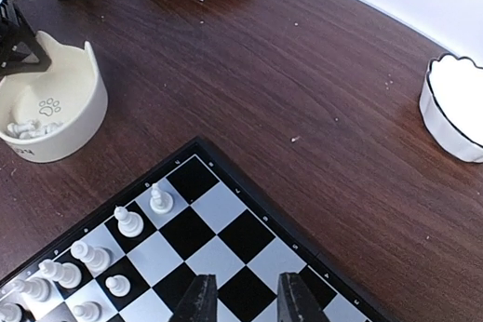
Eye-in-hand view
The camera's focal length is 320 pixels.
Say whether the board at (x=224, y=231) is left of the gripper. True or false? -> True
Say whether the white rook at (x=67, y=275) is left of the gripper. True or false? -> True
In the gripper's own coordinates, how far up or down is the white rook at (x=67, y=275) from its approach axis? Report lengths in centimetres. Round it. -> Shift 9 cm down.
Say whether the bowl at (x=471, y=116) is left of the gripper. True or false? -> False
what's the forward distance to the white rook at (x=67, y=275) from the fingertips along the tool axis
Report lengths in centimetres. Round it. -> 6 cm along the approach axis.
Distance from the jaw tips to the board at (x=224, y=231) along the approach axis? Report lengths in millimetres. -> I'd say 111 mm.
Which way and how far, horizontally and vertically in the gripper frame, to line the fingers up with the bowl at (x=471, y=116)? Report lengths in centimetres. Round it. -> It's 28 cm right and 4 cm down.
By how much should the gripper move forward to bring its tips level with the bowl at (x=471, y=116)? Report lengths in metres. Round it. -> Estimated 0.23 m.
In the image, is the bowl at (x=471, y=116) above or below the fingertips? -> In the image, the bowl at (x=471, y=116) is above the fingertips.
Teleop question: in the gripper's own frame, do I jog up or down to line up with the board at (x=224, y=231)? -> Move down.
